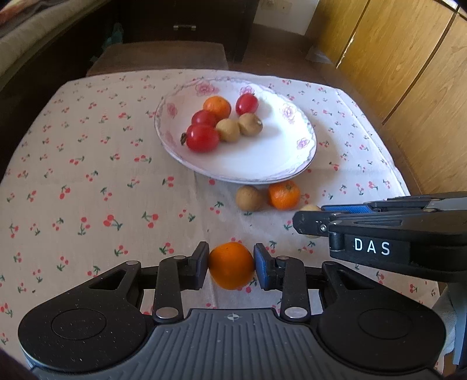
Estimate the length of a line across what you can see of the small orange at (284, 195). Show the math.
True span ≈ 3.2 cm
Endpoints: (269, 199), (300, 191)
Apparent span = √((300 - 269)² + (199 - 191)²) = 32 px
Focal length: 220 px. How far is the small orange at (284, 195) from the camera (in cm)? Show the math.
Depth = focal length · true span / apparent span = 220 · 3.2 / 32 = 22.0 cm
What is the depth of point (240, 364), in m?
0.04
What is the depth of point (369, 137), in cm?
31.9
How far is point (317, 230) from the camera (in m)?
0.15
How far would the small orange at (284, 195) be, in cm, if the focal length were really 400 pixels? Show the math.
Depth = focal length · true span / apparent span = 400 · 3.2 / 32 = 40.0 cm
